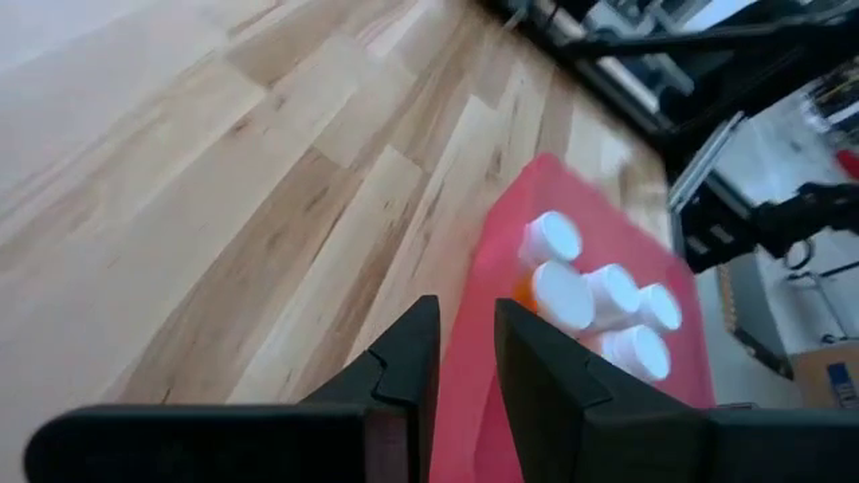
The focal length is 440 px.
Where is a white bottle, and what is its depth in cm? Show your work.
Location: (634, 348)
Opposite edges: (607, 332), (669, 367)
Size in pixels = √((669 - 607)² + (367 - 332)²) = 71 px
Real size ≈ 4.4 cm
Distance from the camera = focal length · real size / size in pixels = 440 · 4.4 / 71 = 27.3 cm
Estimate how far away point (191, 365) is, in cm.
20.2
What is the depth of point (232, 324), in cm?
22.0
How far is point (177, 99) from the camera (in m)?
0.261
